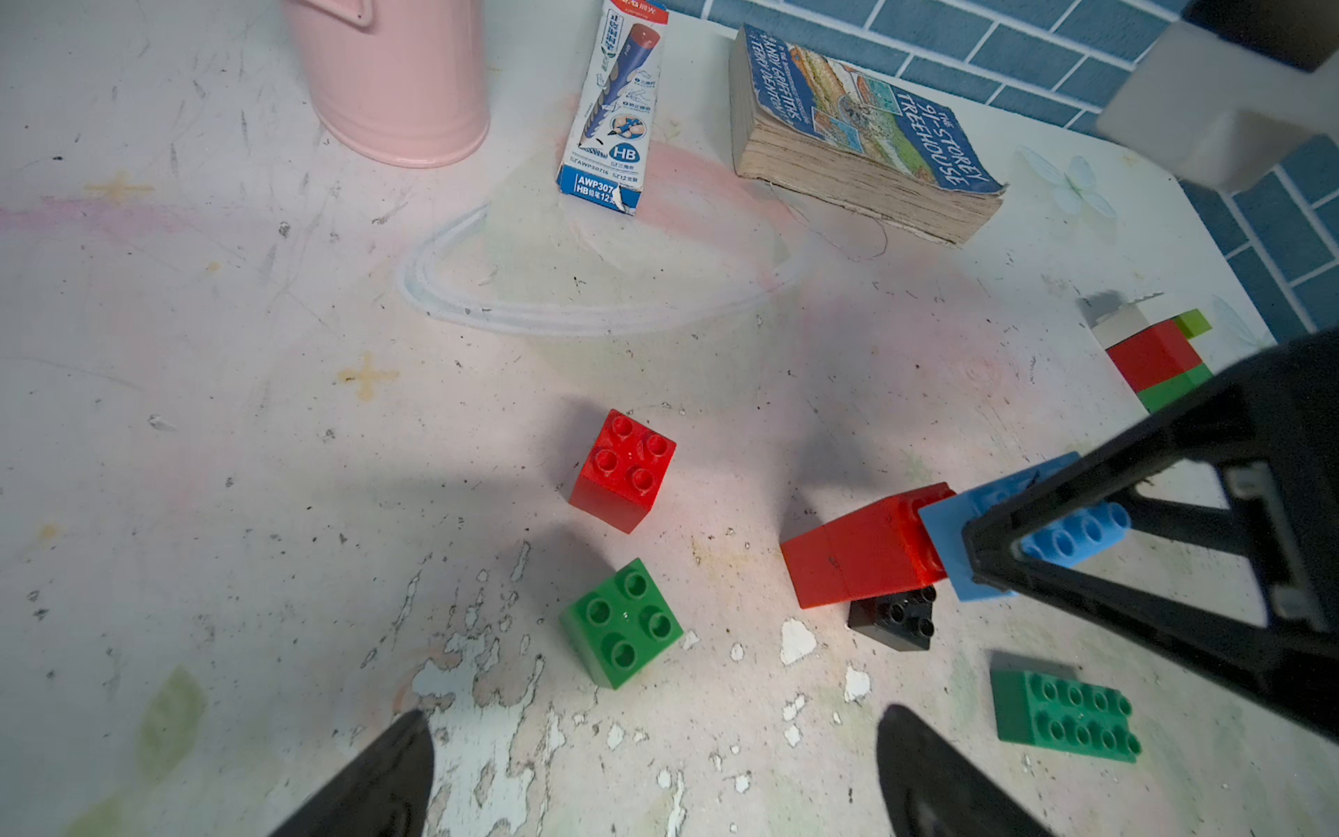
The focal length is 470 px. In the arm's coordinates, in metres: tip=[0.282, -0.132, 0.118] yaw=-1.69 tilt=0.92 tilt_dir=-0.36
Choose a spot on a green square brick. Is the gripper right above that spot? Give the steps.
Green square brick: pixel (621, 623)
Spot straight below the gripper: (572, 690)
Error right in the image ≈ 0.009 m
Error up in the image ≈ 0.022 m
Image right, in the arm's axes = (cos(yaw), sin(yaw)) = (cos(-1.69), sin(-1.69)) = (-0.119, -0.993)
Image up, in the arm's axes = (-sin(yaw), cos(yaw)) = (0.993, -0.119)
Move = error right × image right + error up × image up = 0.009 × (-0.119, -0.993) + 0.022 × (0.993, -0.119) = (0.021, -0.012) m
Goal = tip + move = (0.282, -0.132) + (0.021, -0.012) = (0.303, -0.144) m
Length of the move = √(0.021² + (-0.012)²) = 0.024 m
Lined up (within 0.02 m)? 0.024 ≥ 0.02, so no
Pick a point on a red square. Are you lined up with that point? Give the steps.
Red square: pixel (621, 478)
Spot straight below the gripper: (572, 690)
Error right in the image ≈ 0.008 m
Error up in the image ≈ 0.074 m
Image right, in the arm's axes = (cos(yaw), sin(yaw)) = (cos(-1.69), sin(-1.69)) = (-0.119, -0.993)
Image up, in the arm's axes = (-sin(yaw), cos(yaw)) = (0.993, -0.119)
Move = error right × image right + error up × image up = 0.008 × (-0.119, -0.993) + 0.074 × (0.993, -0.119) = (0.073, -0.017) m
Goal = tip + move = (0.282, -0.132) + (0.073, -0.017) = (0.355, -0.149) m
Length of the move = √(0.073² + (-0.017)²) = 0.075 m
Lined up (within 0.02 m)? 0.075 ≥ 0.02, so no
